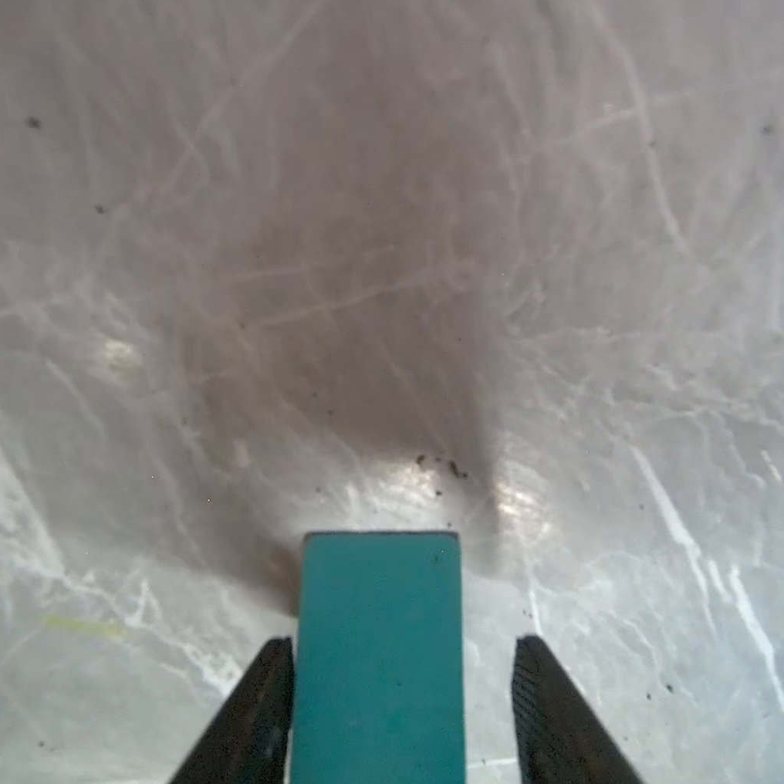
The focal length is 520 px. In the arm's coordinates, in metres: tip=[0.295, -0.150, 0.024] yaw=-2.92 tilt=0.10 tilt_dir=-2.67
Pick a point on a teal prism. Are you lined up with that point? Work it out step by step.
Teal prism: pixel (379, 672)
Spot straight below the gripper: (401, 672)
Error right in the image: about -0.004 m
Error up in the image: about 0.009 m
Image right, in the arm's axes = (cos(yaw), sin(yaw)) = (cos(-2.92), sin(-2.92)) = (-0.976, -0.220)
Image up, in the arm's axes = (-sin(yaw), cos(yaw)) = (0.220, -0.976)
Move = error right * image right + error up * image up = -0.004 * (-0.976, -0.220) + 0.009 * (0.220, -0.976) = (0.006, -0.008) m
Goal = tip + move = (0.295, -0.150) + (0.006, -0.008) = (0.301, -0.158) m
Distance to move = sqrt(0.006^2 + (-0.008)^2) = 0.010 m
Lined up (within 0.02 m)? 0.010 < 0.02, so yes
